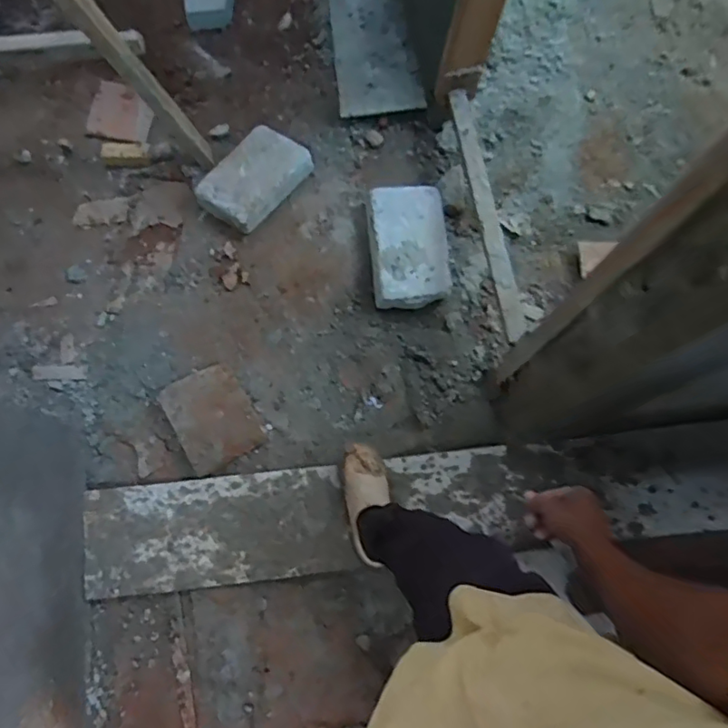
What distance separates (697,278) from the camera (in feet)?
2.276

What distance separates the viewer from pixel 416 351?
1509 millimetres

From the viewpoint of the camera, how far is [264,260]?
1.544m

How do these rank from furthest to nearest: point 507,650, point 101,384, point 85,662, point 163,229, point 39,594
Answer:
point 163,229
point 101,384
point 85,662
point 39,594
point 507,650

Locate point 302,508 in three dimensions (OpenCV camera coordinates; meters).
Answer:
(-0.157, 0.349, 1.364)

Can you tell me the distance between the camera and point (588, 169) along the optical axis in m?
1.702

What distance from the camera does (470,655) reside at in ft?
1.639

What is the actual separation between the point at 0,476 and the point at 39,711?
0.459 metres

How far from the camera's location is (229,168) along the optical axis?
60.61 inches

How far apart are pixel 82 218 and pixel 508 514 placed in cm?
136.9

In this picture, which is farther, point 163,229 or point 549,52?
point 549,52

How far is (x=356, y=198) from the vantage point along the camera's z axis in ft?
5.263

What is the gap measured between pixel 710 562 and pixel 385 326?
0.843 meters

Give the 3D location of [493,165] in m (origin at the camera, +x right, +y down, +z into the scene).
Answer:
(0.357, -0.566, 1.672)

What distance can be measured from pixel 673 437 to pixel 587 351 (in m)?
0.548

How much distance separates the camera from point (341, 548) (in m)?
1.352

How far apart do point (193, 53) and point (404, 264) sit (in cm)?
97.7

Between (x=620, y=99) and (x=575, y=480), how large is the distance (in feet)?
3.748

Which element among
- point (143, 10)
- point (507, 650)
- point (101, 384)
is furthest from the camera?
point (143, 10)

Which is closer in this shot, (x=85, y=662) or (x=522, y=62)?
(x=85, y=662)

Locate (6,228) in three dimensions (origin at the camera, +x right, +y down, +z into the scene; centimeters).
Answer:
(-102.9, -39.2, 150.8)

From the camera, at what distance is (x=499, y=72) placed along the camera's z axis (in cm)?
176.5

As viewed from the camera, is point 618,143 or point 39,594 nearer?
point 39,594
